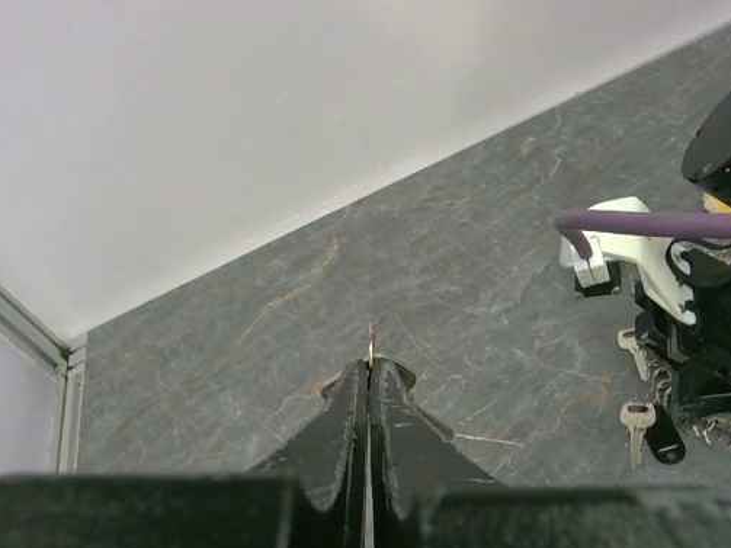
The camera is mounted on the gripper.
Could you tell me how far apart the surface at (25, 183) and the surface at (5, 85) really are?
My estimate is 10.7 cm.

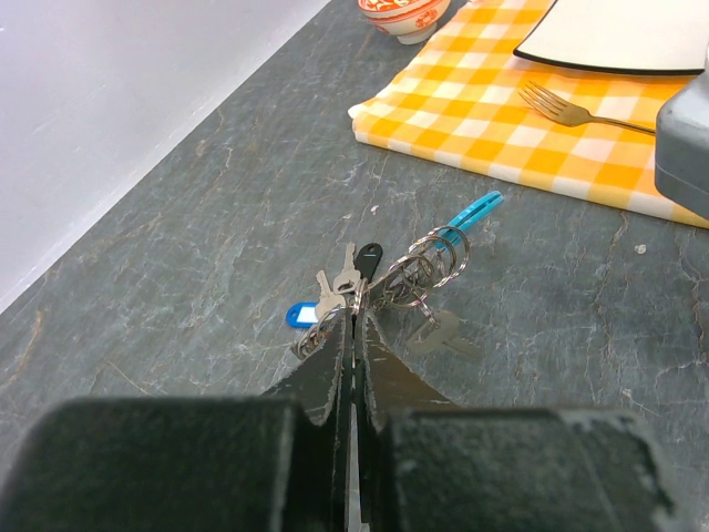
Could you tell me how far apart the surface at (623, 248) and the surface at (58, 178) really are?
My estimate is 59.5 cm.

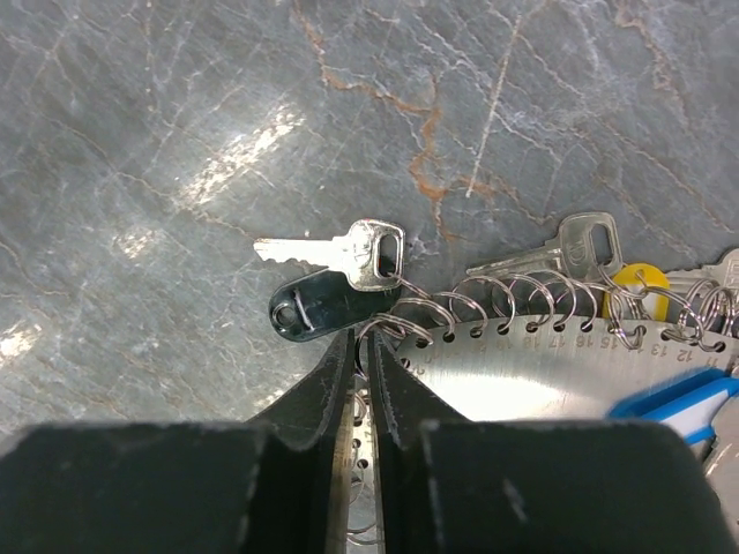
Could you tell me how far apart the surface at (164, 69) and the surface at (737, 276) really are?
My estimate is 20.9 cm.

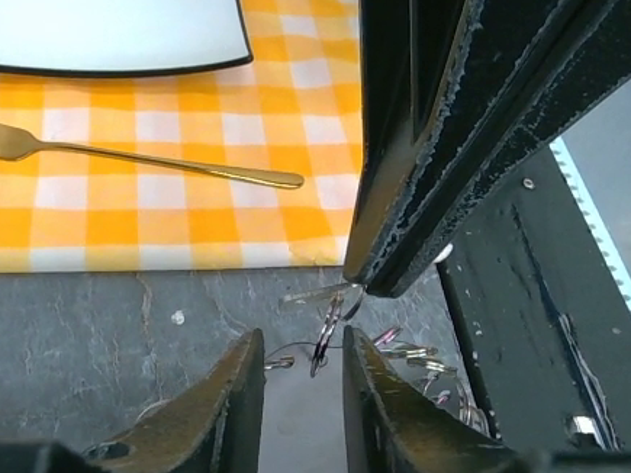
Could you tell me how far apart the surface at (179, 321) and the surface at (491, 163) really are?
My estimate is 21.1 cm.

